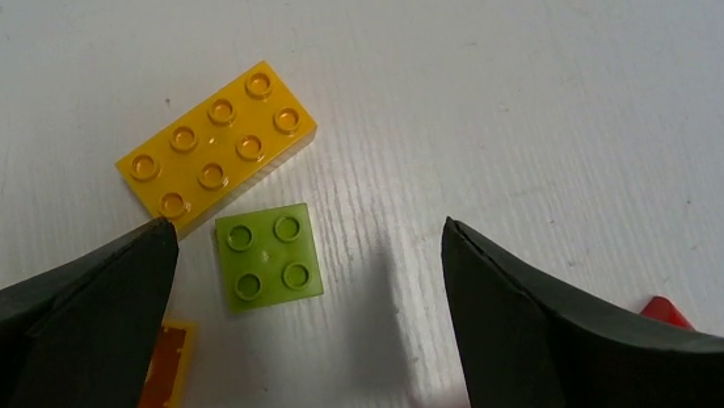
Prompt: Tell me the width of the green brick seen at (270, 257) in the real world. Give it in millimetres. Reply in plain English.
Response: Edge to edge, the green brick seen at (270, 257) spans 32 mm.

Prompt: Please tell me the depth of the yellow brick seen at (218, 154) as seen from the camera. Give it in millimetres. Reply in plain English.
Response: From the viewpoint of this photo, the yellow brick seen at (218, 154) is 174 mm away.

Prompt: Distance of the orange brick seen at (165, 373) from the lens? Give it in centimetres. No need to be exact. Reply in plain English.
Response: Looking through the camera, the orange brick seen at (165, 373) is about 16 cm away.

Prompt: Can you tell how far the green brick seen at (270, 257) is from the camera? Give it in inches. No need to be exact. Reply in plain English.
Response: Measured from the camera, the green brick seen at (270, 257) is 7 in away.

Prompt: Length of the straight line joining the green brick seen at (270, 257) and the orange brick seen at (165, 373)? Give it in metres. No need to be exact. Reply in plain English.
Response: The green brick seen at (270, 257) and the orange brick seen at (165, 373) are 0.05 m apart.

